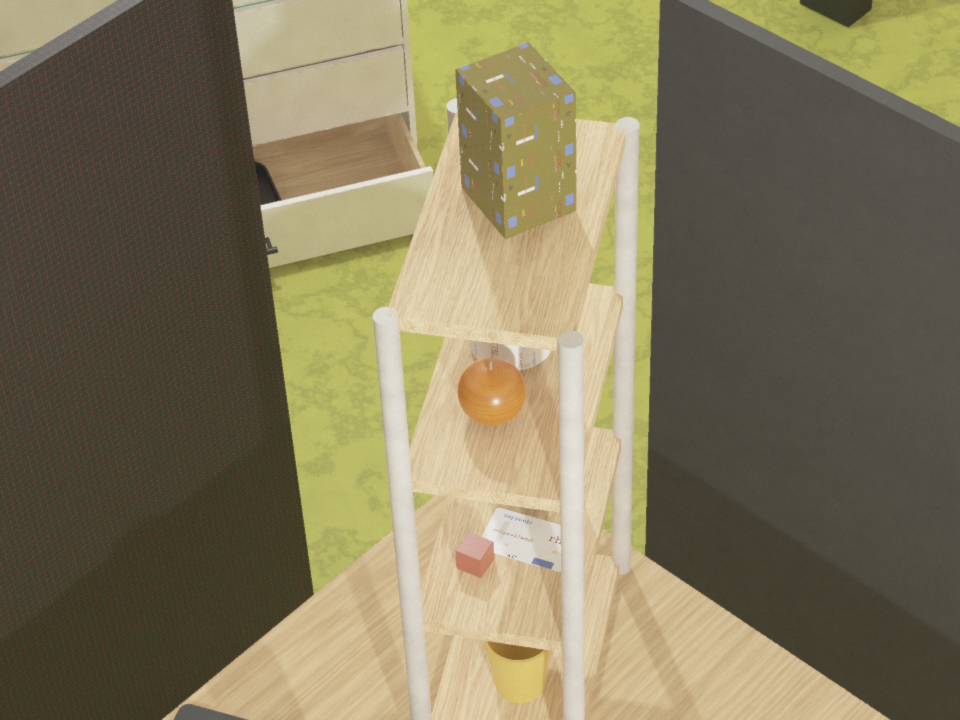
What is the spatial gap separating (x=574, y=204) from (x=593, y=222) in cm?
2.2

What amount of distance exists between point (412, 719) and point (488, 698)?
0.104m

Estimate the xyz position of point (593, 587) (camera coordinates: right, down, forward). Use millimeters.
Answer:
(118, 236, 2381)

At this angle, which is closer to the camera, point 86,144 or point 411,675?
point 411,675

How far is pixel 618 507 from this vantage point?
2.336m

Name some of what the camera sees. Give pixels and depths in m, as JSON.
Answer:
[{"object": "block", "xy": [474, 555], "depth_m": 2.129}, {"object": "box", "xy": [517, 139], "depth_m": 1.822}]

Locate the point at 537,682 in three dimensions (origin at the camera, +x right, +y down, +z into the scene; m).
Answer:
(0.057, 0.317, 2.260)

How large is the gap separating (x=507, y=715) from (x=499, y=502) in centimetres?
38.2

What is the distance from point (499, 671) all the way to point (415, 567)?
24.2 cm

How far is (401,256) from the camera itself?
3.812 metres

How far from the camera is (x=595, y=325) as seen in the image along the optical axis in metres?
2.095

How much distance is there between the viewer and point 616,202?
2046mm

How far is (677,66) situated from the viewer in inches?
95.04

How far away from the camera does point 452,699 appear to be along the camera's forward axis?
2288mm

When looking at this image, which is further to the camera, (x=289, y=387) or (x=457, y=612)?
(x=289, y=387)

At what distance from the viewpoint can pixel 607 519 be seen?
3.398 m

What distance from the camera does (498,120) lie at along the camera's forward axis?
180.4 centimetres

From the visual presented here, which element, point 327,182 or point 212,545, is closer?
point 212,545
